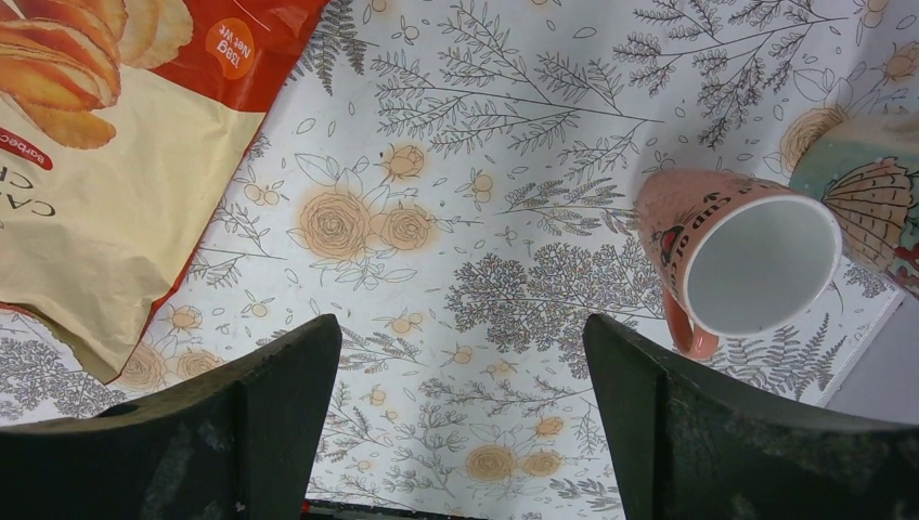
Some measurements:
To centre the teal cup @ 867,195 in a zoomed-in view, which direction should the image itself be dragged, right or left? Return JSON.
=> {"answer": "left"}
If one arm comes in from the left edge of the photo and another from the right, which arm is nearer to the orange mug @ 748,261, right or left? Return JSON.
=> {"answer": "right"}
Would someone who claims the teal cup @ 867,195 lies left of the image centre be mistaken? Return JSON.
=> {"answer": "yes"}
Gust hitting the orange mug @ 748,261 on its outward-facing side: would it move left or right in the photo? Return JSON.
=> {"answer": "left"}
